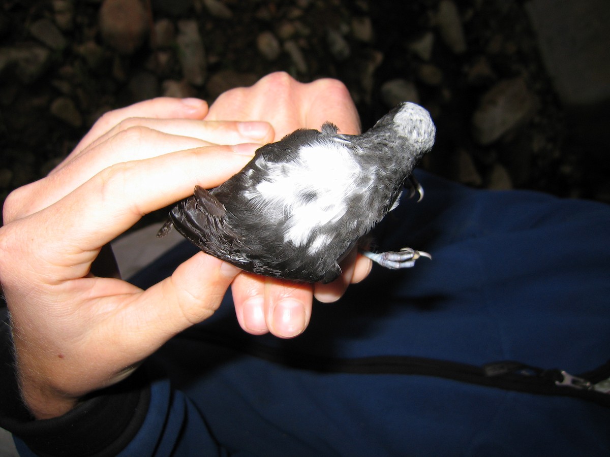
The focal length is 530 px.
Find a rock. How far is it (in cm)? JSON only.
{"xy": [502, 110], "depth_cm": 61.0}
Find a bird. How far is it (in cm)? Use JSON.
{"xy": [311, 199], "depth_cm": 19.6}
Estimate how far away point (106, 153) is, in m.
0.198
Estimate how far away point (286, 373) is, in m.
0.275
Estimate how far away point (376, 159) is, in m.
0.210
